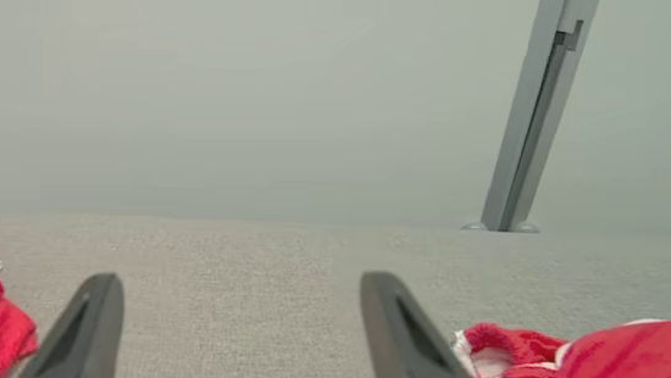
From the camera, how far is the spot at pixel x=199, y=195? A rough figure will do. The spot at pixel x=199, y=195 sits about 78 cm away.
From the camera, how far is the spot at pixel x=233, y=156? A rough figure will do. The spot at pixel x=233, y=156 sits about 76 cm away.
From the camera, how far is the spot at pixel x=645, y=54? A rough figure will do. The spot at pixel x=645, y=54 sits about 78 cm away.
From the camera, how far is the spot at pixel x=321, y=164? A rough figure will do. The spot at pixel x=321, y=164 sits about 78 cm away.
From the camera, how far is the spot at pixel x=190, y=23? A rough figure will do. The spot at pixel x=190, y=23 sits about 69 cm away.
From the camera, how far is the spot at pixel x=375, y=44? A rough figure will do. The spot at pixel x=375, y=44 sits about 73 cm away.
